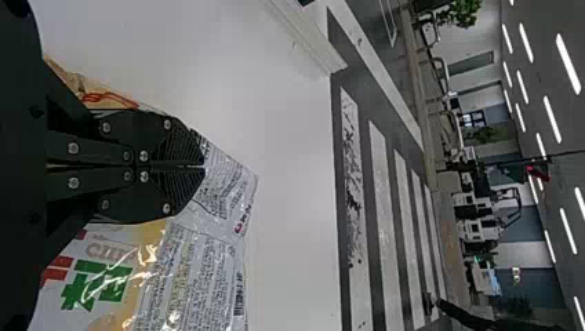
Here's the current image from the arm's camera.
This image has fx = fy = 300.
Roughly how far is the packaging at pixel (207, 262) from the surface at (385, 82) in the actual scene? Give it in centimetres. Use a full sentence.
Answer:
The distance of the packaging at pixel (207, 262) from the surface at (385, 82) is about 468 cm.
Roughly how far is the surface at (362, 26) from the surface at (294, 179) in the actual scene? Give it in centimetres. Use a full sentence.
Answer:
The distance of the surface at (362, 26) from the surface at (294, 179) is about 407 cm.
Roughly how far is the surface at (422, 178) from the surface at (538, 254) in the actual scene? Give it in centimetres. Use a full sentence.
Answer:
The distance of the surface at (422, 178) from the surface at (538, 254) is about 874 cm.
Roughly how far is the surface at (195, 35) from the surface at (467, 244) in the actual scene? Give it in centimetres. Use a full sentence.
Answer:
The distance of the surface at (195, 35) from the surface at (467, 244) is about 985 cm.
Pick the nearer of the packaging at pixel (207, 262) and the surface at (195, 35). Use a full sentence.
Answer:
For the packaging at pixel (207, 262) versus the surface at (195, 35), closer to the camera is the packaging at pixel (207, 262).
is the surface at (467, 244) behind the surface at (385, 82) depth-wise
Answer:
yes
